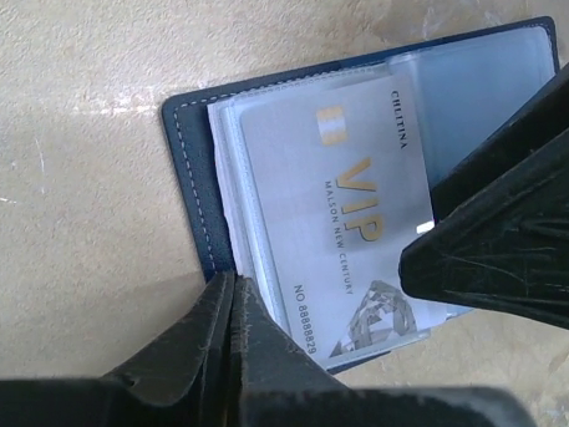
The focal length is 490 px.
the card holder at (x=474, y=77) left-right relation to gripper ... right
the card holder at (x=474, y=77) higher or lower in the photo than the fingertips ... higher
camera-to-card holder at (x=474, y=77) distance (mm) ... 170
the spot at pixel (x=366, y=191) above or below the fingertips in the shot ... above
